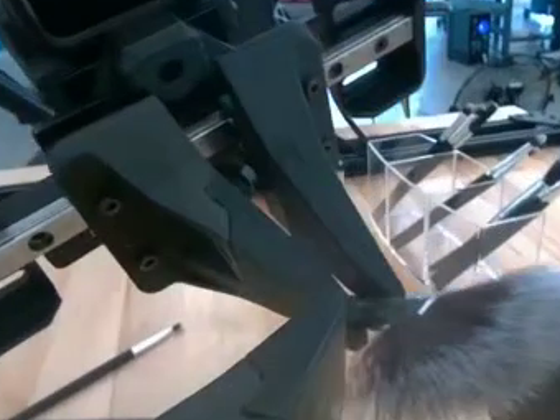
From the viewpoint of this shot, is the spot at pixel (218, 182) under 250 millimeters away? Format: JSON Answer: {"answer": true}
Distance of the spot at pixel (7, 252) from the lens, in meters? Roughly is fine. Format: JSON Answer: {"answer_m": 0.15}
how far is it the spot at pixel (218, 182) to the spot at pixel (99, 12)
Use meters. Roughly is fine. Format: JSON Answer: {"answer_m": 0.06}
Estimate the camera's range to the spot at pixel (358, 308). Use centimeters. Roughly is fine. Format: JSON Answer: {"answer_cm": 12}
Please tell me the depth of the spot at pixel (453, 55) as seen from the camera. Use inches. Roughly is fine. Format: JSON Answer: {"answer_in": 165}
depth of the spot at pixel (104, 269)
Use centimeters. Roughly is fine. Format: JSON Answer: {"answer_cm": 48}
